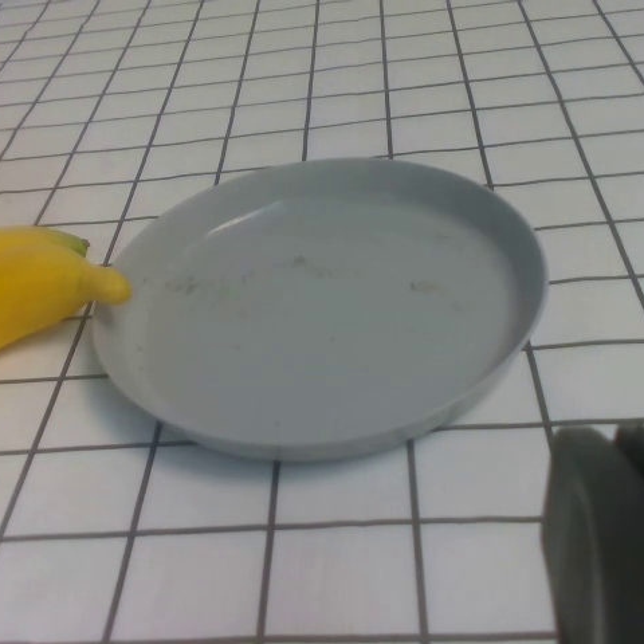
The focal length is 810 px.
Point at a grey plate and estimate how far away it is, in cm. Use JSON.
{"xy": [324, 309], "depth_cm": 35.3}
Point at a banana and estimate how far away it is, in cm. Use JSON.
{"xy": [11, 294], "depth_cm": 34.4}
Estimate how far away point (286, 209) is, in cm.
41.4
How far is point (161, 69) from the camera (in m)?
0.590
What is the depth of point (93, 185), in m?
0.477
